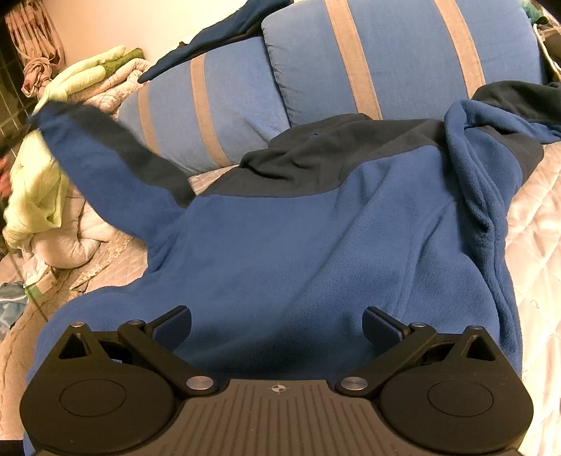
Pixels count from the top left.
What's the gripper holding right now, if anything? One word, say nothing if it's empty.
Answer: Nothing
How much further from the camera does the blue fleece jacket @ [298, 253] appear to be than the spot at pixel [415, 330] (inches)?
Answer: 7.6 inches
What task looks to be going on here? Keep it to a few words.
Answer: Handling or folding laundry
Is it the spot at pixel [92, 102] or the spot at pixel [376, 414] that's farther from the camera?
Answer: the spot at pixel [92, 102]
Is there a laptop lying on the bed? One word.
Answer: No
